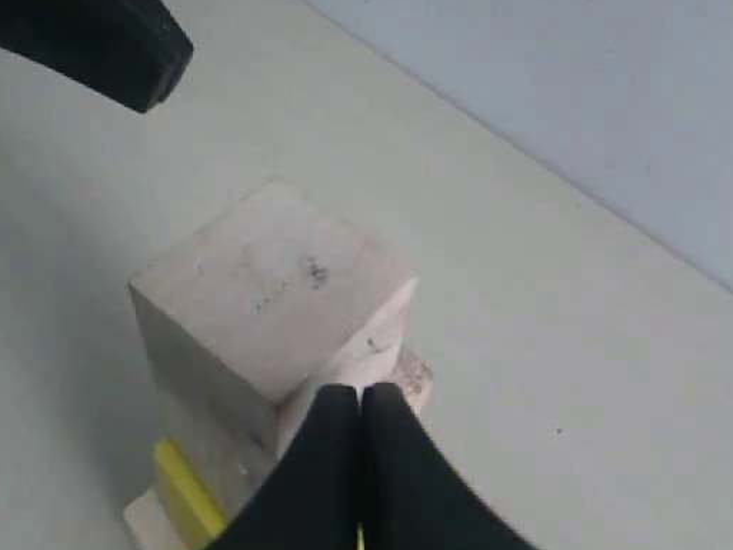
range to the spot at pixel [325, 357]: 0.12 m
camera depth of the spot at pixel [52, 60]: 0.16 m
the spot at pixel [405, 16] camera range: 0.54 m
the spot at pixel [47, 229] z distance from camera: 0.44 m
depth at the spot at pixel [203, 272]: 0.13 m
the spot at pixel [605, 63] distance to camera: 0.44 m
